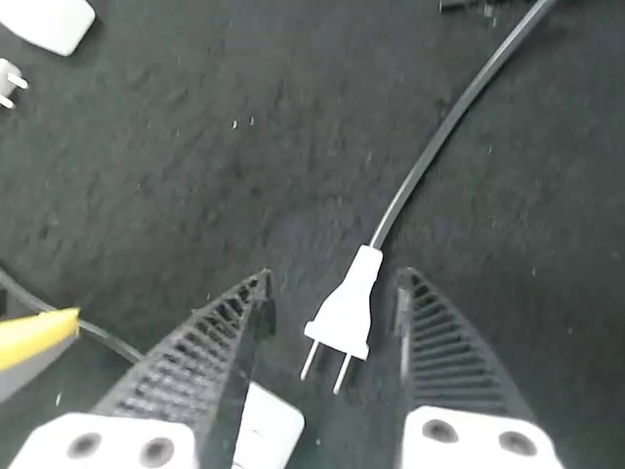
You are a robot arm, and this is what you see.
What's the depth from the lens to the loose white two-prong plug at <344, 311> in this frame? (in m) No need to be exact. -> 0.17 m.
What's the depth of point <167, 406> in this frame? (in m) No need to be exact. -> 0.09 m.
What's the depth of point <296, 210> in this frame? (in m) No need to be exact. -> 0.19 m.
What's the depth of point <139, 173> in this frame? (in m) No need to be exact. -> 0.21 m.
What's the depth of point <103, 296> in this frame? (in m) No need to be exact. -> 0.20 m.
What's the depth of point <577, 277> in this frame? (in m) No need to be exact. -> 0.16 m.
